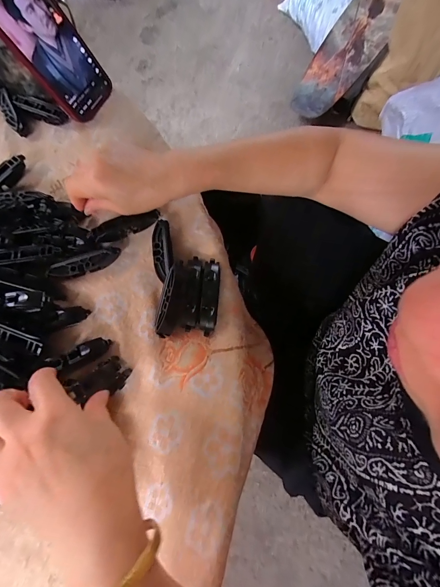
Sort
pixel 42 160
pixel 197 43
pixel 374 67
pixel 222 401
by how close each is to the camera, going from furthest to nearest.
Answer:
pixel 374 67
pixel 197 43
pixel 42 160
pixel 222 401

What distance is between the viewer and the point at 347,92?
128.7 centimetres

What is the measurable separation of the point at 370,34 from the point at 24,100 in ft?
4.701

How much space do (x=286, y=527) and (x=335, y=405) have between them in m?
0.901

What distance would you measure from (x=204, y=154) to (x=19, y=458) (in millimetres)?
302

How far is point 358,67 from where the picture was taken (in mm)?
1220

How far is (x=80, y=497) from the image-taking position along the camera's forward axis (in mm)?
169

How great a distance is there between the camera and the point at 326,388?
1.019ft

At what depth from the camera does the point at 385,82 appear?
115.9cm

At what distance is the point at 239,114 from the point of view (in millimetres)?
1215

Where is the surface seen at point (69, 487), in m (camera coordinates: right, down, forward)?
(-0.089, 0.115, 0.170)

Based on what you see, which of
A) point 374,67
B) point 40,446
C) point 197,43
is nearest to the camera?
point 40,446

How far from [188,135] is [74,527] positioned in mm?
1289

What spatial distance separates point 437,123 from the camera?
879mm

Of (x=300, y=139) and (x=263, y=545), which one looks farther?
(x=263, y=545)

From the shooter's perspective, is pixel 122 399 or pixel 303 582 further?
pixel 303 582

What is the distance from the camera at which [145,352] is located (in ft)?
0.988

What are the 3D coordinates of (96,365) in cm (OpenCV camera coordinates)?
(-12.9, 7.5, 29.9)

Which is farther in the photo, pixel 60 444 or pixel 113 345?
pixel 113 345

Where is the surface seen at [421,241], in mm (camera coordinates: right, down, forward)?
(182, -47, 261)

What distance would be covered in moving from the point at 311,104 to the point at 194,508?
1.425 m

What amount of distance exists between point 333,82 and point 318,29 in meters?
0.547

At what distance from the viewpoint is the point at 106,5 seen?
3.765ft
